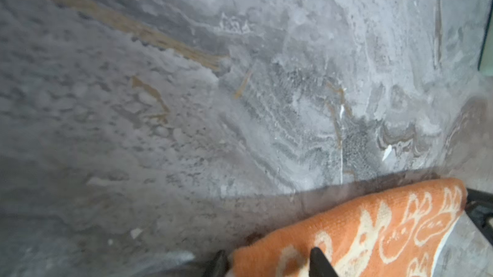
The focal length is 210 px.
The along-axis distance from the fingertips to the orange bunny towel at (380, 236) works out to 3.8 cm.
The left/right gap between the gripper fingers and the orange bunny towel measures 7.8 cm to the right.
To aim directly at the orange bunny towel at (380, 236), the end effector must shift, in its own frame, down.
